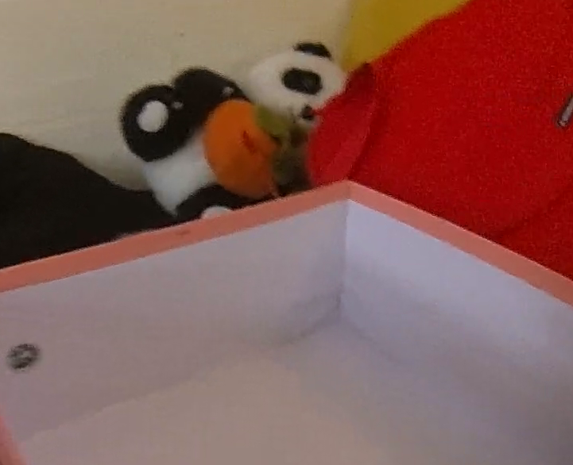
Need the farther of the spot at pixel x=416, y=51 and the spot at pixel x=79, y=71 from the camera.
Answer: the spot at pixel x=79, y=71
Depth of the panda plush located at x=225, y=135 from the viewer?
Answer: 57.2 centimetres
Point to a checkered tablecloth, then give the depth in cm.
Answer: not in the image
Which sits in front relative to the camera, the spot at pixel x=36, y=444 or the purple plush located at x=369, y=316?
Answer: not in this picture
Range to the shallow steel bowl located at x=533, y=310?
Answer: not in the image
